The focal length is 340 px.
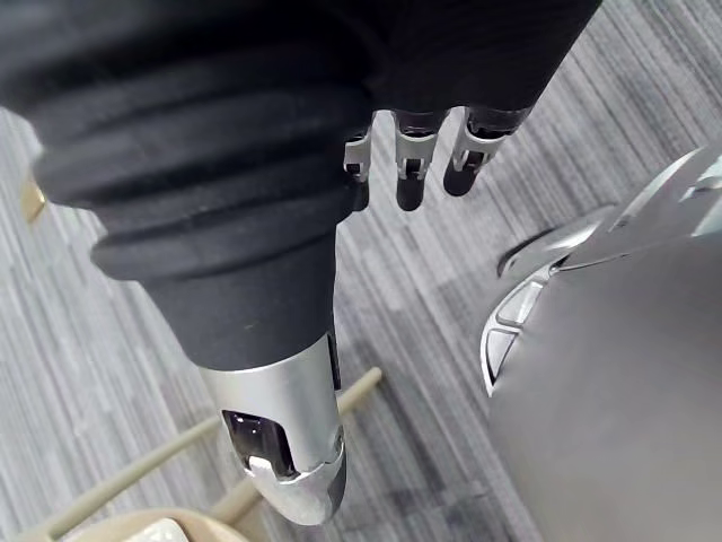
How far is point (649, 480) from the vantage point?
4.14 inches

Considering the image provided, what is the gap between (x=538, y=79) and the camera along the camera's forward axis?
74mm

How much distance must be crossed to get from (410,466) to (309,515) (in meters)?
0.600

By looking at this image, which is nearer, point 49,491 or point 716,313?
point 716,313

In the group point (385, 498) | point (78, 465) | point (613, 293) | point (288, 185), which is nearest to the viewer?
point (288, 185)

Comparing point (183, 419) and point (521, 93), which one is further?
point (183, 419)

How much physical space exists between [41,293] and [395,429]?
110.0cm

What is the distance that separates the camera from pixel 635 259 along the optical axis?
6.28 inches

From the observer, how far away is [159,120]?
0.148 ft

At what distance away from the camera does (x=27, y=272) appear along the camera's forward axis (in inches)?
40.67

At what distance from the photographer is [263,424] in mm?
74

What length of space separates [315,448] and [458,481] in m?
0.617

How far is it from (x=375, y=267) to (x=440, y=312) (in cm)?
14.4

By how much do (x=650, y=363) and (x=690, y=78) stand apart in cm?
58.1

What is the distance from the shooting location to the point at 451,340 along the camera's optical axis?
1.922 ft

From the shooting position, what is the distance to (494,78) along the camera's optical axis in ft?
0.228

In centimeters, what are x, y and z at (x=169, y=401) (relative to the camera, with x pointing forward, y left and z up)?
(84.2, 44.5, -29.1)

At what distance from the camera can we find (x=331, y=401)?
0.281ft

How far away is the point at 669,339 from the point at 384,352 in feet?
1.734

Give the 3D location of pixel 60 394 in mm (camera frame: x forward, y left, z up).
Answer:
(996, 849, -326)

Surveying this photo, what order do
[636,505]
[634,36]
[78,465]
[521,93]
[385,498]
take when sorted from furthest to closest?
[78,465] → [385,498] → [634,36] → [636,505] → [521,93]

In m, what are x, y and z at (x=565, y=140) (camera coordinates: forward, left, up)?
(0.513, -0.325, 0.215)
